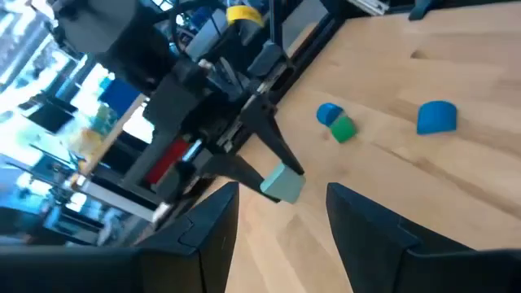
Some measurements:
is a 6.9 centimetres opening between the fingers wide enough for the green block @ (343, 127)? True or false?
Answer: true
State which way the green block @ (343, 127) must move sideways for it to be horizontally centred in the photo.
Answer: left
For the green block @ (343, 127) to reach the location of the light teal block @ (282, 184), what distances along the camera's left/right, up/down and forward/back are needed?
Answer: left 9.9 centimetres, then down 6.3 centimetres, then back 14.7 centimetres
